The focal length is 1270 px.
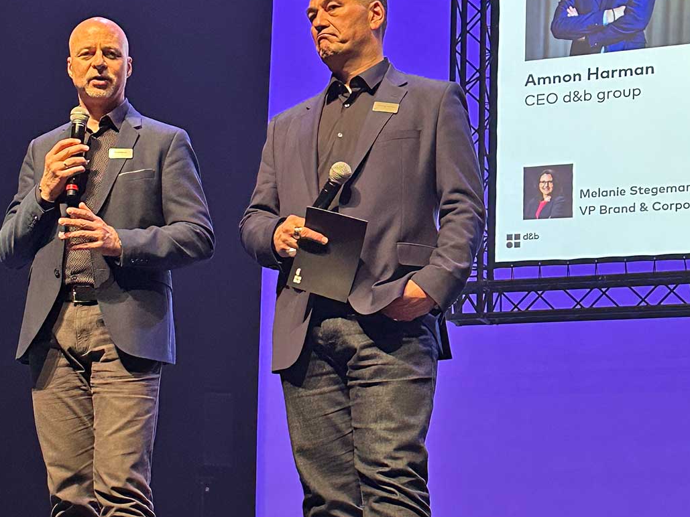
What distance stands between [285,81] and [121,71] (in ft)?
9.20

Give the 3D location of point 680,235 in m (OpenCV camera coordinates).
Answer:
(1.25, -0.09, 4.81)

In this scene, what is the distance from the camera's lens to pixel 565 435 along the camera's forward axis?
5.08 metres

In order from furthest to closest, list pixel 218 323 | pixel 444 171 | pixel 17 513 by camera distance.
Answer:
1. pixel 218 323
2. pixel 17 513
3. pixel 444 171

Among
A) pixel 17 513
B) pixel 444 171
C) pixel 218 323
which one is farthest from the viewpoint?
pixel 218 323

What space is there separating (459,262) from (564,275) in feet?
7.89

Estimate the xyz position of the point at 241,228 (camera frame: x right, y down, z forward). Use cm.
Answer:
(-24, -7, 295)

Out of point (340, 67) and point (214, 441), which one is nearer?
point (340, 67)

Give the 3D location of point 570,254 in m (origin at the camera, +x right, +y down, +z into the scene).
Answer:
(0.87, -0.01, 4.94)

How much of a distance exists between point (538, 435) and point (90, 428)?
2645 mm

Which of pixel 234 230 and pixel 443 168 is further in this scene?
pixel 234 230

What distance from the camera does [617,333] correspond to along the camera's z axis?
5.09 m

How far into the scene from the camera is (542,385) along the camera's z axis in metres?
5.16

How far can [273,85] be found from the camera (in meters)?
5.84

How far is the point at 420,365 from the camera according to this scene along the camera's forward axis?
8.88ft

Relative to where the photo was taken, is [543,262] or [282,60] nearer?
[543,262]

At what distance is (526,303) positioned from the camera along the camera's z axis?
5148 millimetres

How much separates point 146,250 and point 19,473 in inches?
77.0

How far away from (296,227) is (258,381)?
2.88 metres

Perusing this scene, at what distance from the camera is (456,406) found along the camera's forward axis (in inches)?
208

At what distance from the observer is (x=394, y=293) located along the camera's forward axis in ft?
8.80

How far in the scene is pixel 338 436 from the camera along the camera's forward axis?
2713 mm

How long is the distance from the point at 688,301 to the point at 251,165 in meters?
1.91
